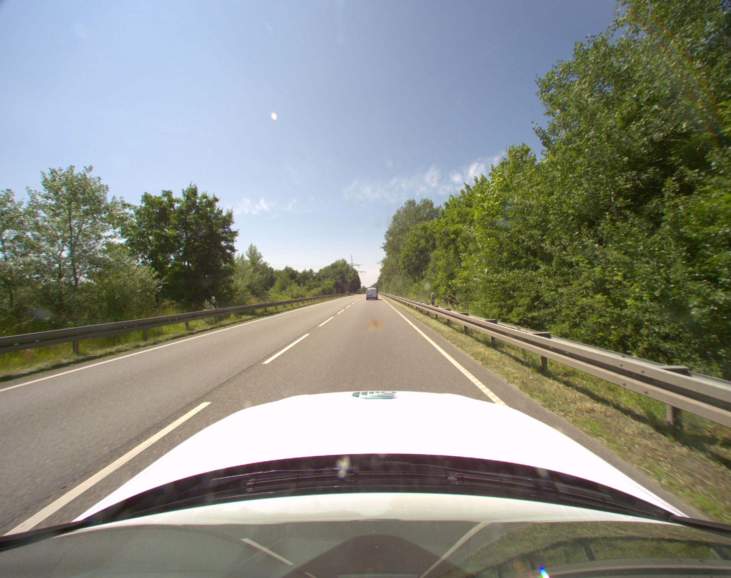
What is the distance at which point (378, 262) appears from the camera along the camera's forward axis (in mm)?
56650

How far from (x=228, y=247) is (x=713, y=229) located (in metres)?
22.9

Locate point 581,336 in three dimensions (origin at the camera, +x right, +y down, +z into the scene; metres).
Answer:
(4.62, 1.07, 5.99)

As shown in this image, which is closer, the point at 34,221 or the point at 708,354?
the point at 708,354

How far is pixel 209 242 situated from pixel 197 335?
1020cm

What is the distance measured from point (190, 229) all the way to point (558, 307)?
20441 millimetres

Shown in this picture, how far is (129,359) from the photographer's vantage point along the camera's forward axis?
6.34 m

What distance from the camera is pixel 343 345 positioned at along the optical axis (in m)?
7.50

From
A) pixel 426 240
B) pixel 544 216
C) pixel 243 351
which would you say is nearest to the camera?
pixel 243 351

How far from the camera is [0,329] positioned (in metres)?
7.97

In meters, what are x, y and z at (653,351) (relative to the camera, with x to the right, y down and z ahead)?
(5.53, 1.24, 5.36)

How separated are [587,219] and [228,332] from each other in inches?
500

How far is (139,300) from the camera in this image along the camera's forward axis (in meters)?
13.8

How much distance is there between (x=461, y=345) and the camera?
711cm

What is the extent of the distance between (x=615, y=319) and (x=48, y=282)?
18.7m

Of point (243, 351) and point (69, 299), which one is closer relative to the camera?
point (243, 351)

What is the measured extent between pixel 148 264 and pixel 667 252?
72.6ft

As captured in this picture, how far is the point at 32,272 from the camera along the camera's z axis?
8.59 metres

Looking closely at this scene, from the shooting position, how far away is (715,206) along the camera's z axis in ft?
14.4

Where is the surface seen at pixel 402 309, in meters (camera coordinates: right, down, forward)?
(2.36, 1.62, 20.37)

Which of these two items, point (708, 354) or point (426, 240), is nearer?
point (708, 354)

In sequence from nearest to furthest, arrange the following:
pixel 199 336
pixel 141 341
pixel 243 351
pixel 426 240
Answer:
1. pixel 243 351
2. pixel 141 341
3. pixel 199 336
4. pixel 426 240

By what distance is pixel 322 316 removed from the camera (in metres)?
16.1
